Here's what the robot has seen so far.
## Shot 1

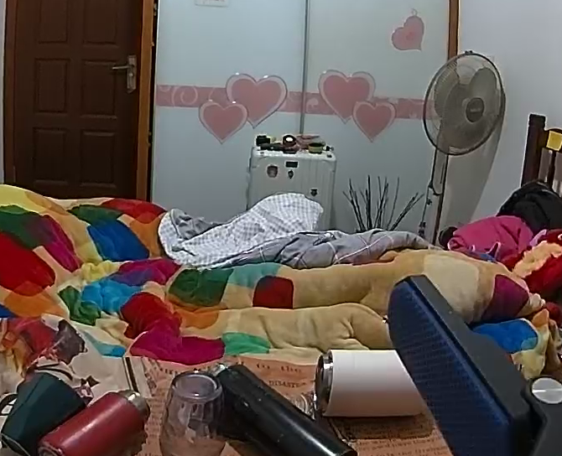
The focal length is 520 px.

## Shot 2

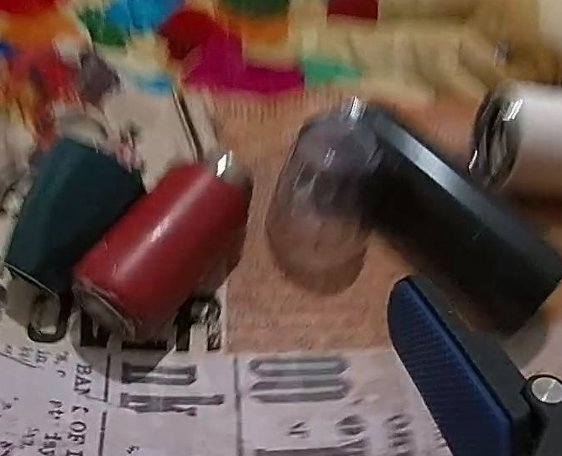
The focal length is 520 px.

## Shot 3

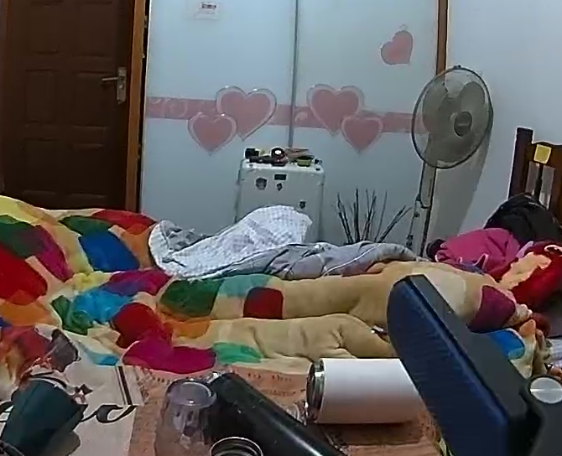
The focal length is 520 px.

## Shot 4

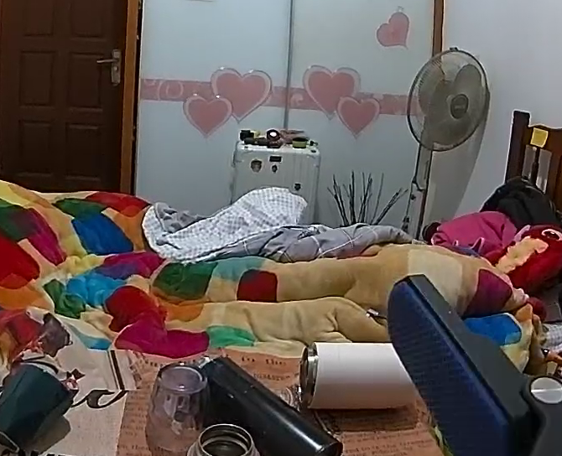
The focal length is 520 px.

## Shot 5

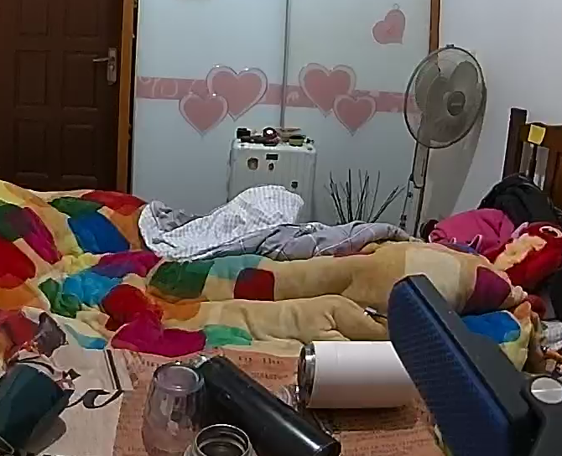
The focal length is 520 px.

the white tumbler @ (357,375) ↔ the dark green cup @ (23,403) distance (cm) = 37.3
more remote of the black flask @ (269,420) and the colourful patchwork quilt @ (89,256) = colourful patchwork quilt
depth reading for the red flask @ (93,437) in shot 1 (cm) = 48.1
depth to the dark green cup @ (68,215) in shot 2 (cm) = 28.6
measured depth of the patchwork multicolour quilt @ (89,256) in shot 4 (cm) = 116.5
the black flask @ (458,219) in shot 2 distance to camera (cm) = 32.9
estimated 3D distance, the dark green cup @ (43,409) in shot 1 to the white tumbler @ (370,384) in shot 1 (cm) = 36.6
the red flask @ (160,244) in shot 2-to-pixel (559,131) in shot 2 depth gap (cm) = 7.6
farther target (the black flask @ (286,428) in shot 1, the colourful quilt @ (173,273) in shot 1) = colourful quilt
